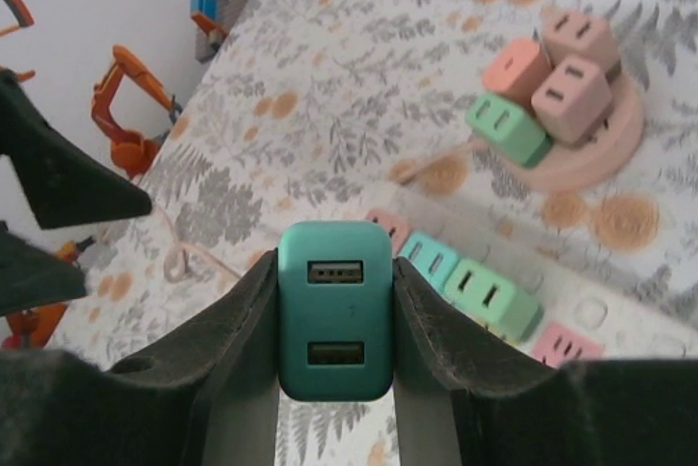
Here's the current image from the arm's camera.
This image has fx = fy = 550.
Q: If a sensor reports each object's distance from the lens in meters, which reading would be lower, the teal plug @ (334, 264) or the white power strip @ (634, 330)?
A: The teal plug.
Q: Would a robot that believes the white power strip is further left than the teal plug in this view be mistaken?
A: Yes.
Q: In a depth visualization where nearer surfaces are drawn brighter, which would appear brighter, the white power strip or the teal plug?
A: The teal plug.
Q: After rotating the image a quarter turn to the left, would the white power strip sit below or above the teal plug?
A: Above.
